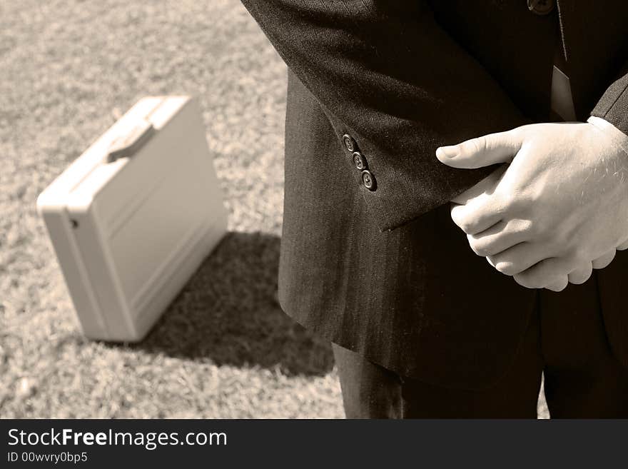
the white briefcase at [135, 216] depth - 2.50 metres
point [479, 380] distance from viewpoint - 1.68 metres
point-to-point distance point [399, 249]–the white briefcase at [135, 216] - 0.97 metres
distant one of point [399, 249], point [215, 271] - point [215, 271]
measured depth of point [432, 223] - 1.62 metres
